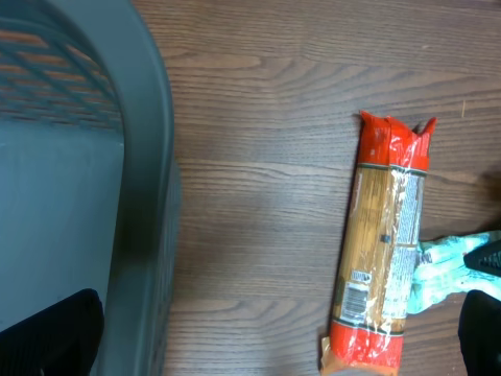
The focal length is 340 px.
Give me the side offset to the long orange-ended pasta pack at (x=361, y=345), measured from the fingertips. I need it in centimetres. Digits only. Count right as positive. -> 9.7
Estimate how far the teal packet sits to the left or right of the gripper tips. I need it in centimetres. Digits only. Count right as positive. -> 19.3
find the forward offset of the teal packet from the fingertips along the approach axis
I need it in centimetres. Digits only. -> 23.5
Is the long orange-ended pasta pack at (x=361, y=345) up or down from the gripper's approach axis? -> down
